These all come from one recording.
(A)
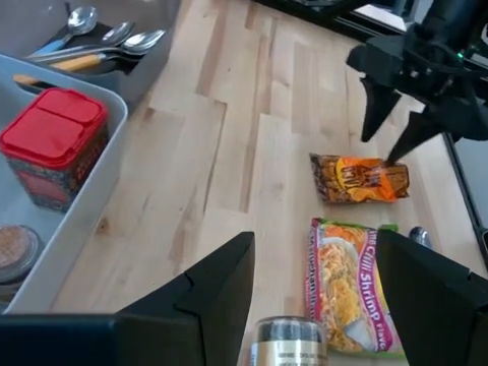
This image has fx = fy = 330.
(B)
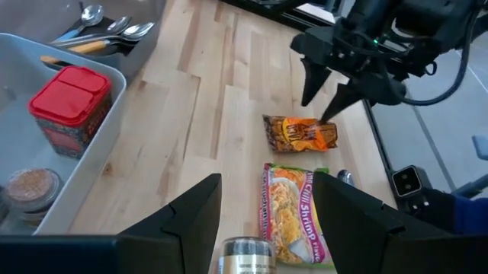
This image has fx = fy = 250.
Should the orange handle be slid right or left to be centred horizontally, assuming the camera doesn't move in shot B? right
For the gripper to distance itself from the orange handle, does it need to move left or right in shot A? right
